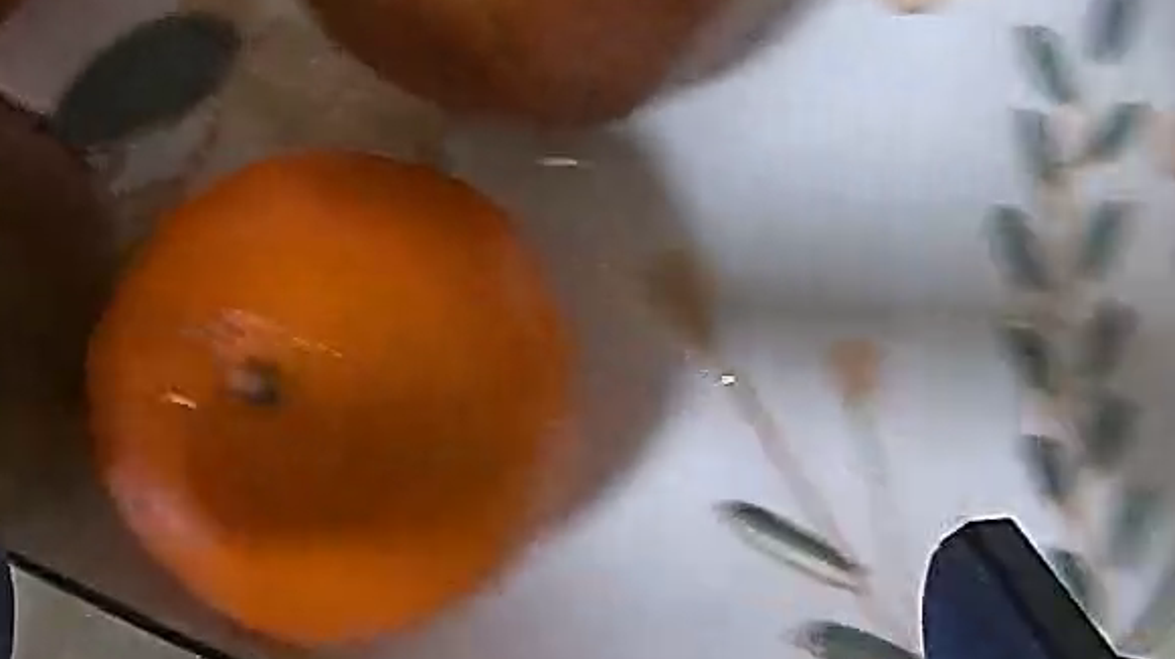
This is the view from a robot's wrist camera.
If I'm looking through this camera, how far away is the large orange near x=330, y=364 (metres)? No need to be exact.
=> 0.13 metres.
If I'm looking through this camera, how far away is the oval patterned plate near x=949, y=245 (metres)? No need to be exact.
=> 0.16 metres.
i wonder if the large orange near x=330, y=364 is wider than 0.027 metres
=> Yep.
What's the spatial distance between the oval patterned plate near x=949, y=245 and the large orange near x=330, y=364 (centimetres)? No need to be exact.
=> 8 centimetres.
